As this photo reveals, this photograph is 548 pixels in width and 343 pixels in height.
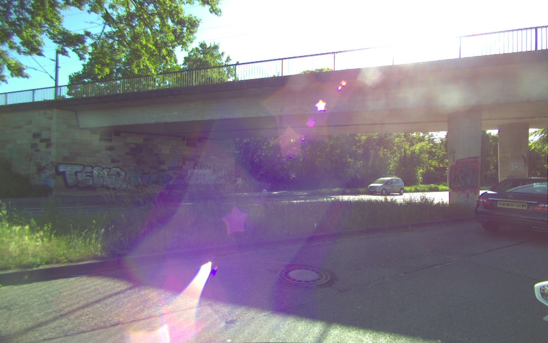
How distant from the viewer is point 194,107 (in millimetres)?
16273

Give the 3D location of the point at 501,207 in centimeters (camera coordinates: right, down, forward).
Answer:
(456, 66, 568)

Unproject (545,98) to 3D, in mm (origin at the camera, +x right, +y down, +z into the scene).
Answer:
(10984, -2938, 11464)

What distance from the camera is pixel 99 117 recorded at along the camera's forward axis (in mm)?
18509

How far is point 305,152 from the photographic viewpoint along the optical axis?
38.7 meters

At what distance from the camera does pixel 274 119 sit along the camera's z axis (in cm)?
1640

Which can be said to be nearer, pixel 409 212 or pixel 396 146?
pixel 409 212

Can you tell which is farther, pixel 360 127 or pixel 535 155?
pixel 535 155

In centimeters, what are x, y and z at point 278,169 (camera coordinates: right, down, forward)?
(26, -48, 3042)

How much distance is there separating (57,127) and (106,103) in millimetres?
4040

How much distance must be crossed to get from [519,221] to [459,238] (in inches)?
46.4

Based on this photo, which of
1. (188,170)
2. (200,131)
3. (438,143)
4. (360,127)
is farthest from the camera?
(438,143)

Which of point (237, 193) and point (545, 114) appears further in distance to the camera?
point (237, 193)

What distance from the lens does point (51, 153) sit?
61.0 feet

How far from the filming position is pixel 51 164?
18527 mm

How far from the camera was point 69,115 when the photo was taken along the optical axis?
61.9ft

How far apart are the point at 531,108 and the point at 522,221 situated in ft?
35.2

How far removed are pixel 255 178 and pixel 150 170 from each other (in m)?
14.0

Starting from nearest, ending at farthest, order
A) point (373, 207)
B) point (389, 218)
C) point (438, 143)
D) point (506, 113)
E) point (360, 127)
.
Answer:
point (389, 218), point (373, 207), point (506, 113), point (360, 127), point (438, 143)

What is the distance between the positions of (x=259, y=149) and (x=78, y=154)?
1703cm

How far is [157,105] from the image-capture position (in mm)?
16980

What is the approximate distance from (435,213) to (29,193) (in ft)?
74.6

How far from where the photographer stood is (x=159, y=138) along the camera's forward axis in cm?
2172
